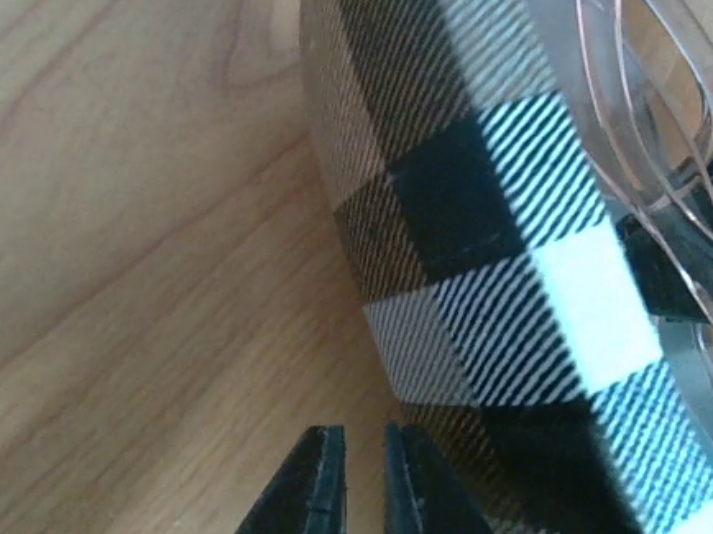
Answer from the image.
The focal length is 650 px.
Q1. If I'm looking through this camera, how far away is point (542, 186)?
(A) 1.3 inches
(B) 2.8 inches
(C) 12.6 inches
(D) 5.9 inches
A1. (B) 2.8 inches

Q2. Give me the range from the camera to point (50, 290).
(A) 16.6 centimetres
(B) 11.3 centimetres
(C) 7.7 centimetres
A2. (B) 11.3 centimetres

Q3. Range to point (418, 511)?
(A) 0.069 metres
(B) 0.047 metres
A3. (A) 0.069 metres

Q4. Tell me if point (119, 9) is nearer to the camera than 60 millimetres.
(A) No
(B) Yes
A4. (A) No

